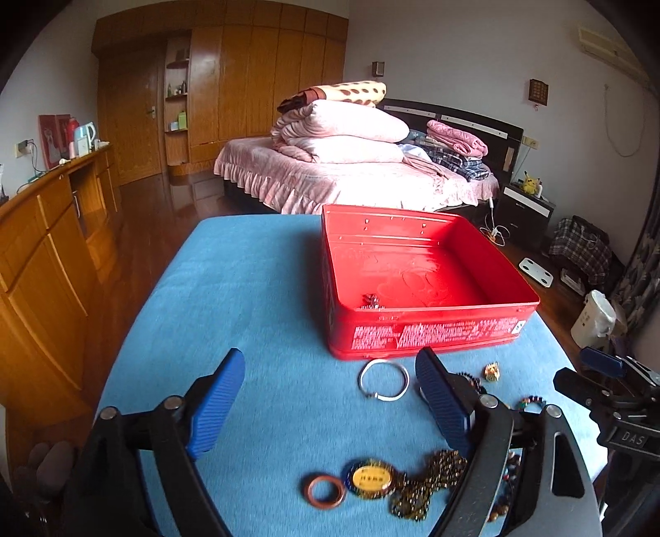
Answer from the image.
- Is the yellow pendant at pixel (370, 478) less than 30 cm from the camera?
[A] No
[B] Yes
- B
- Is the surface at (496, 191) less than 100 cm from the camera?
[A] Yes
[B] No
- B
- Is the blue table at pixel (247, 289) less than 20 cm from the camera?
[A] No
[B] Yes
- A
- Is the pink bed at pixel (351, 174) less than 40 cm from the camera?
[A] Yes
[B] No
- B
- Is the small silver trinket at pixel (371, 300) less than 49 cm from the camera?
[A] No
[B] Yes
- B
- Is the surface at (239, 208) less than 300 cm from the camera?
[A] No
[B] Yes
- B
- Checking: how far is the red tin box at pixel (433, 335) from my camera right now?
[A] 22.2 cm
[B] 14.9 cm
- A
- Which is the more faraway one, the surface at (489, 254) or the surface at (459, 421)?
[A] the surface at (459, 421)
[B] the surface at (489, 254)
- B
